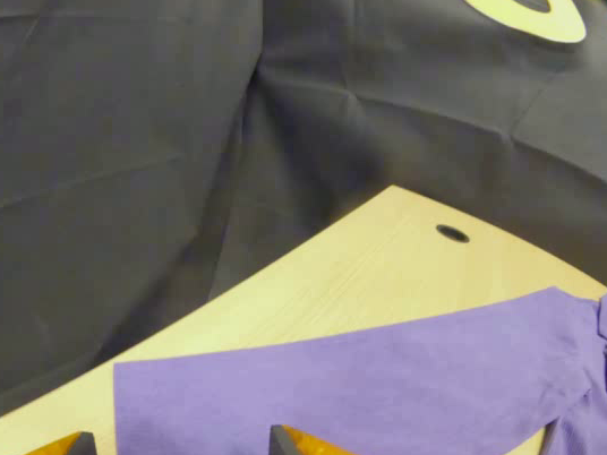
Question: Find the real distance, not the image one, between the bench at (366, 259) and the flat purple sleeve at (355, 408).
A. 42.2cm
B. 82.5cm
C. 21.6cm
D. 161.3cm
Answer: C. 21.6cm

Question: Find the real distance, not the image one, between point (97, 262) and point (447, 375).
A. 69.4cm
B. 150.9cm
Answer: A. 69.4cm

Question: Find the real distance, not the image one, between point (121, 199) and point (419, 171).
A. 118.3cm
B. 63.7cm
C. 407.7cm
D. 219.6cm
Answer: B. 63.7cm

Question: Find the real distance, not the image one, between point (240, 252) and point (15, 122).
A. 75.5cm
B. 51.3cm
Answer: A. 75.5cm

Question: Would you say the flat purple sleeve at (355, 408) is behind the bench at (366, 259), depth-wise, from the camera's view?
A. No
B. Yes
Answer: A. No

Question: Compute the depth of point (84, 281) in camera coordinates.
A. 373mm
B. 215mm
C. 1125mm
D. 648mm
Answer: D. 648mm

